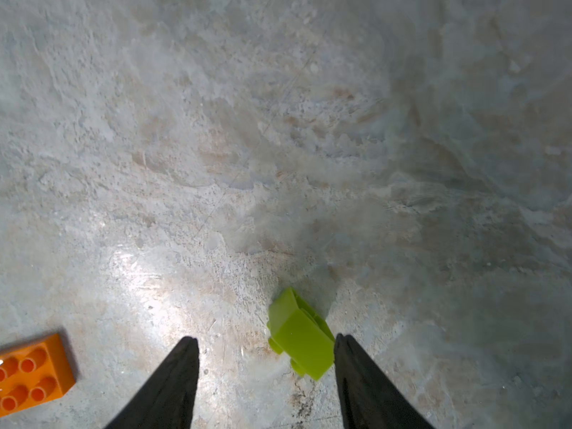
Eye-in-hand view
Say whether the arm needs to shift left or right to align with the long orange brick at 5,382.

From what I can see, left.

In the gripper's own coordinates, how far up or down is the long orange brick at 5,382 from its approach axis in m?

That's 0.051 meters down, gripper frame.

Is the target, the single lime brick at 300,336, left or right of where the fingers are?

My answer: right.

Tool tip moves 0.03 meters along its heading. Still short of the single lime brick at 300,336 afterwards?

No

